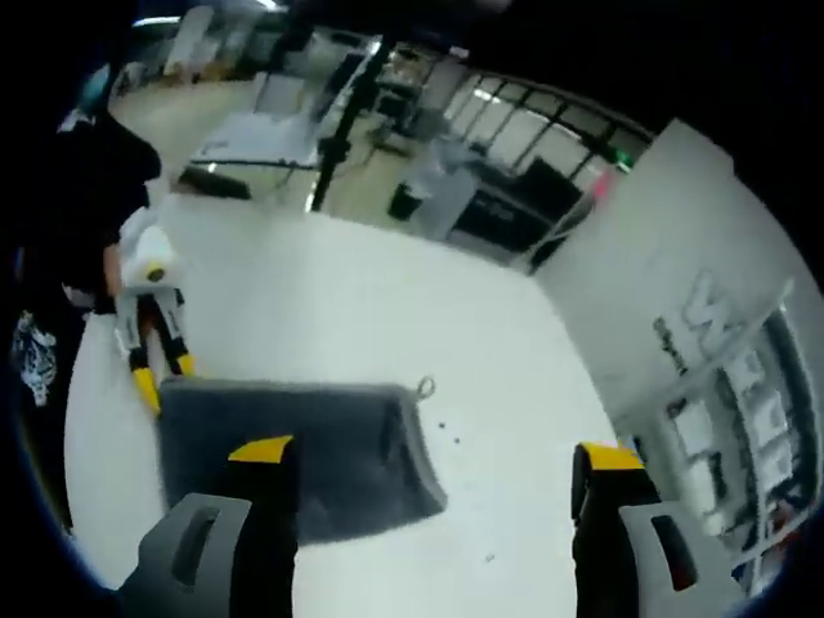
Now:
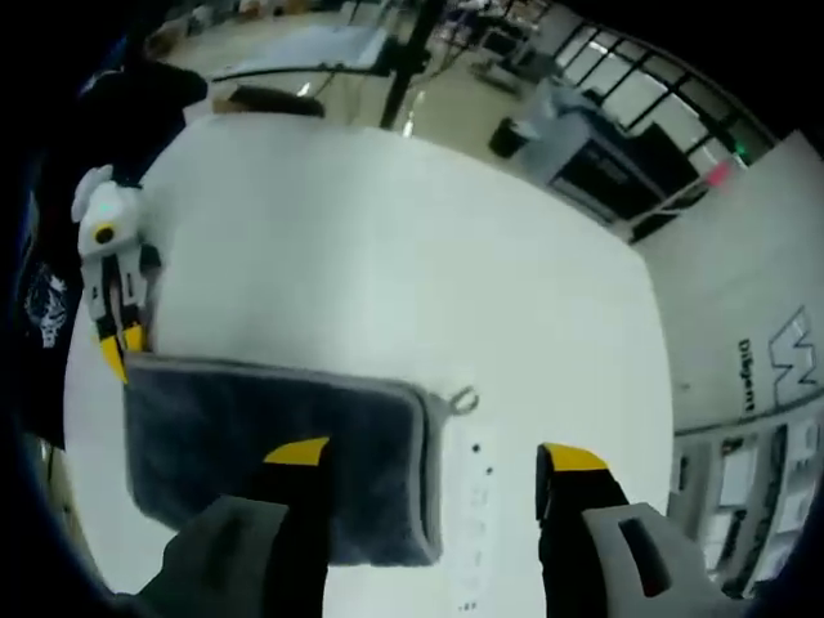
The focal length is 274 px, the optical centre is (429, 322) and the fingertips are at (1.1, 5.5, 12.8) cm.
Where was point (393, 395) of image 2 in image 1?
[380, 393]
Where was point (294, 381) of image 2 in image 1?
[298, 391]
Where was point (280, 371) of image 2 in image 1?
[283, 385]
